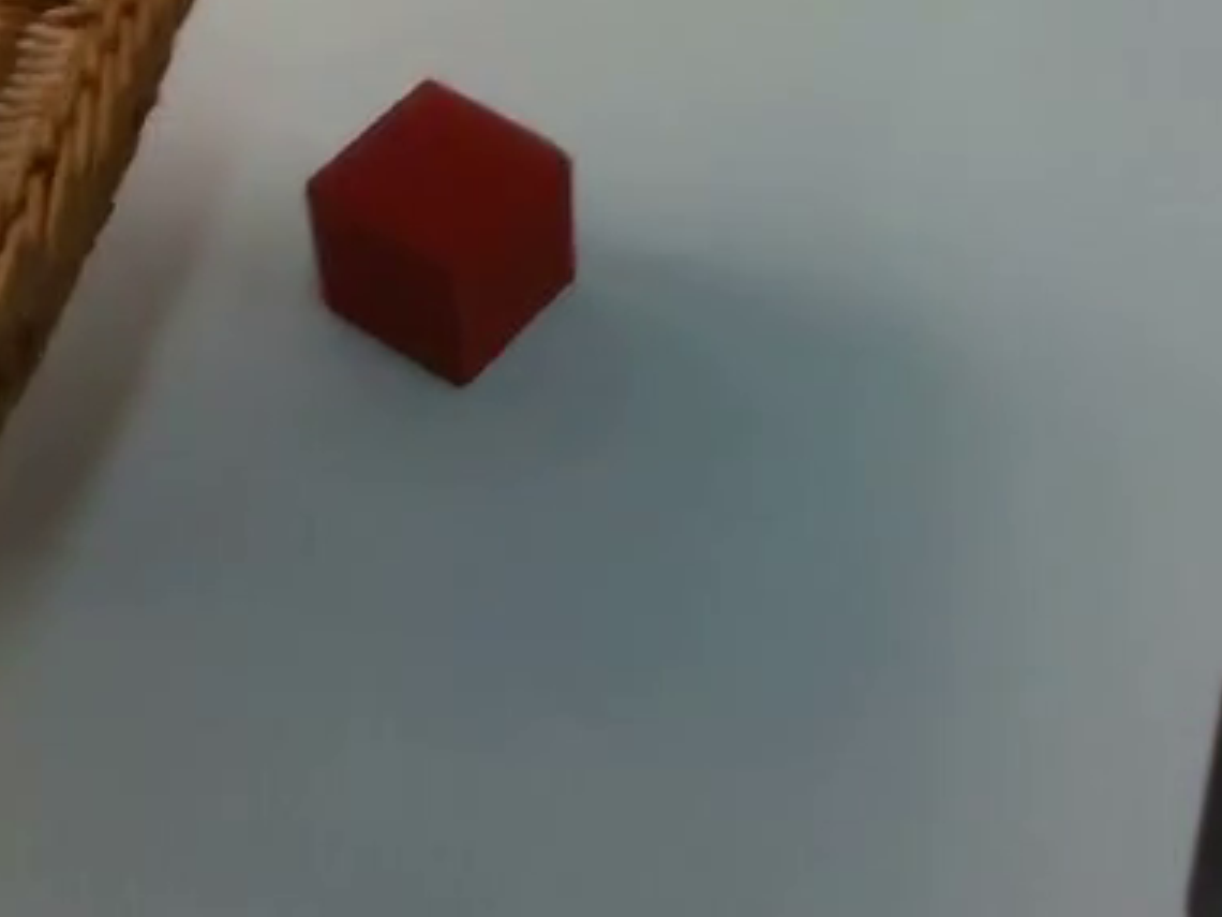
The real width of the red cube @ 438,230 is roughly 0.07 m.
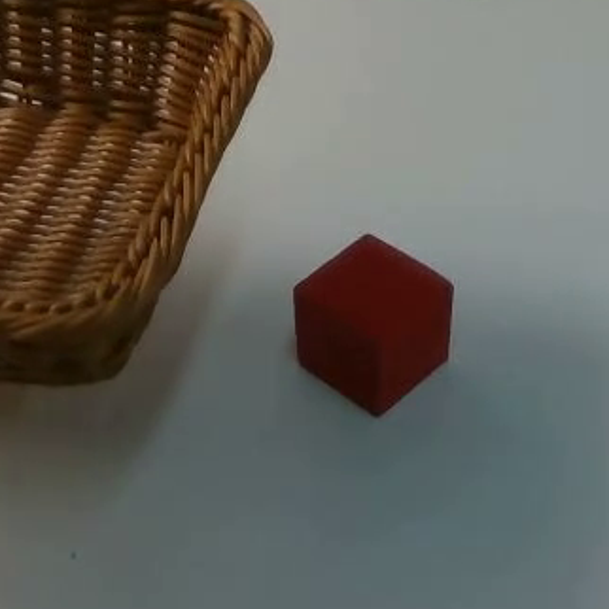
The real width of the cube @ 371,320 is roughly 0.07 m.
